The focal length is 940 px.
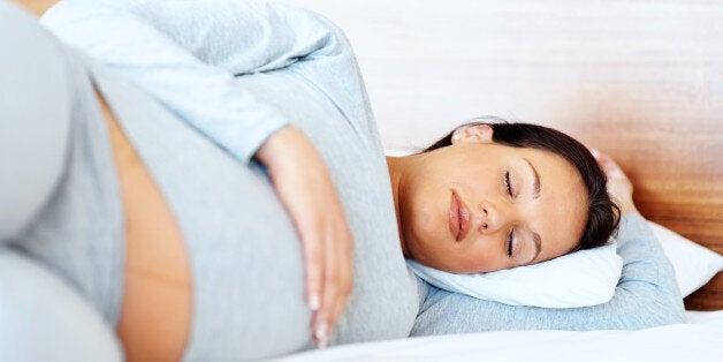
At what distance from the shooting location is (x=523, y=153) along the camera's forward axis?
141 centimetres

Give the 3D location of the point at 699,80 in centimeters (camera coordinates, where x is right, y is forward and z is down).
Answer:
(65, 179, -19)

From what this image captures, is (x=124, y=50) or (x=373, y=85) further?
(x=373, y=85)

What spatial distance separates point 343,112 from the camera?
4.09 ft

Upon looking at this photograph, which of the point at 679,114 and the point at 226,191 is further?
the point at 679,114

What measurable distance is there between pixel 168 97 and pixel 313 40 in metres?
0.32

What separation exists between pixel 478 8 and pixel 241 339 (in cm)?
110

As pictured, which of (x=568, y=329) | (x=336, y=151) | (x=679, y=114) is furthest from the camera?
(x=679, y=114)

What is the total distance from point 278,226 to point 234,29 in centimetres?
36

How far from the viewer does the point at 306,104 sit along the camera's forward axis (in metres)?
1.20

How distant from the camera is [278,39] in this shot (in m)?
1.26

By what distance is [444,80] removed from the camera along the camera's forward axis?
1.88 meters

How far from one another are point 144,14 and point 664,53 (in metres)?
1.08

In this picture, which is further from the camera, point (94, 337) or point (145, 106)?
point (145, 106)

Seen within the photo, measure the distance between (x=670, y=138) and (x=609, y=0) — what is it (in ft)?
0.96

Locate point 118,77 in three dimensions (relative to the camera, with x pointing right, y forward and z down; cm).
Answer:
(-26, 98, -11)

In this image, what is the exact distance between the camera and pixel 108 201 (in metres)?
0.85

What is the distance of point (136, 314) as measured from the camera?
2.87 feet

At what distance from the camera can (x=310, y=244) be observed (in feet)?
3.22

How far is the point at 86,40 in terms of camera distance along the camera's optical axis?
3.50 ft

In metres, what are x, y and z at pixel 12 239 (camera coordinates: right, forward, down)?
(-0.28, 0.76, 0.05)

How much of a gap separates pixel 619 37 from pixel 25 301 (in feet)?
4.56

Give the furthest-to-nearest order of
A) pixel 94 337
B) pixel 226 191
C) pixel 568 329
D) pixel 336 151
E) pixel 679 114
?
pixel 679 114 > pixel 568 329 > pixel 336 151 > pixel 226 191 > pixel 94 337
